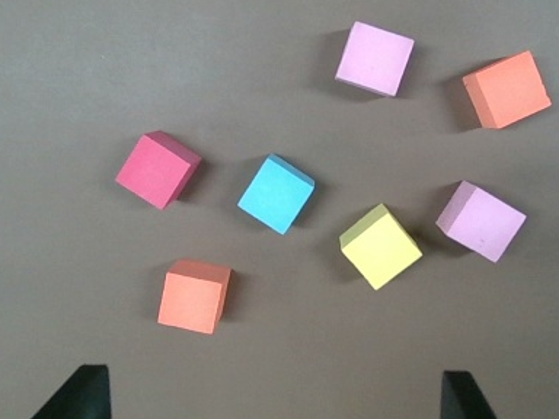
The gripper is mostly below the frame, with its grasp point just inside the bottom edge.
I need to move sideways to line up with the light blue block, and the move is 2.8cm left.
The up/down offset of the light blue block from the tool axis, in the tool frame, is 1.5cm up.
The light blue block lies ahead of the gripper tips, along the gripper axis, by 43.5cm.
